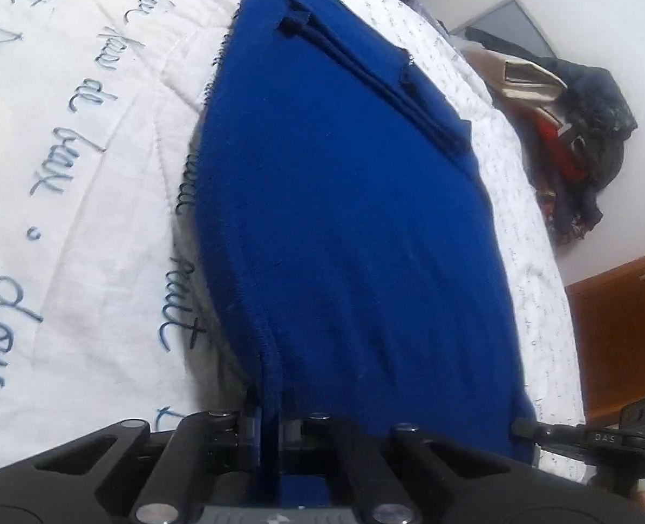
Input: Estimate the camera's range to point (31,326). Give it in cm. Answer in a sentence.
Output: From the look of it, point (31,326) is 10.4 centimetres from the camera.
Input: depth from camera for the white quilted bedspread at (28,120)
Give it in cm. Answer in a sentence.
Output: Along the camera's viewing axis, the white quilted bedspread at (28,120) is 12.2 centimetres out.
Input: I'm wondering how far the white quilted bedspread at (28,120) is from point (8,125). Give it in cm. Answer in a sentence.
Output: The straight-line distance between point (8,125) and the white quilted bedspread at (28,120) is 0.9 centimetres.
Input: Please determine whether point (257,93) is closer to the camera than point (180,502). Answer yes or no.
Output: no
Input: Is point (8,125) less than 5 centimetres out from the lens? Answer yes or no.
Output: no
